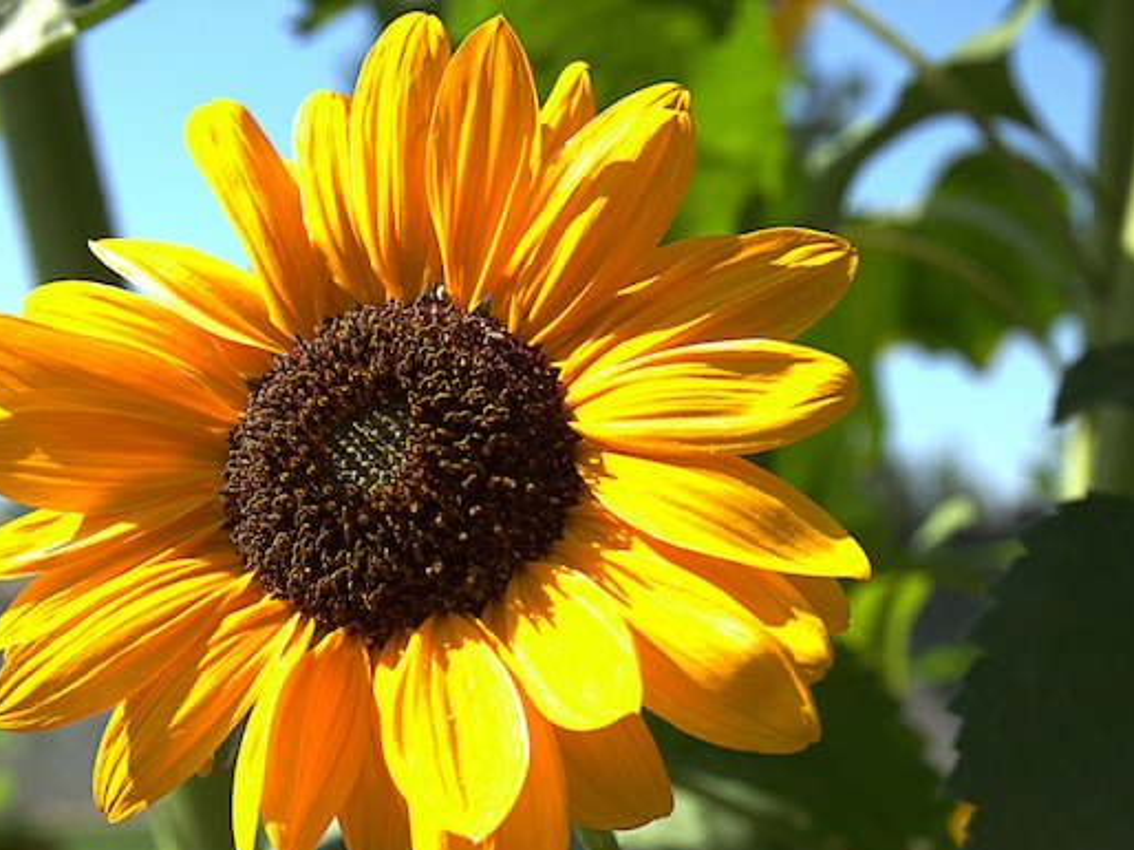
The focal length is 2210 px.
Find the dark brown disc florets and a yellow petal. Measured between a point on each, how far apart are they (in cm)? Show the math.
Dark brown disc florets: pixel (400, 466), depth ≈ 32.8 cm
Yellow petal: pixel (482, 160), depth ≈ 31.8 cm
Difference in the image plane ≈ 4.6 cm
Depth difference = 32.8 − 31.8 = 1.0 cm
Total distance = √(difference in the image plane² + depth difference²) = √(4.6² + 1.0²) = 4.7 cm
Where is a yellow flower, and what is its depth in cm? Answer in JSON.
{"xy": [422, 477], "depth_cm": 32.5}
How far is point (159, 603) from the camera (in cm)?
31.8
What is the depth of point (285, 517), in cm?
33.0
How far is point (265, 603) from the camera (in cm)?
32.5
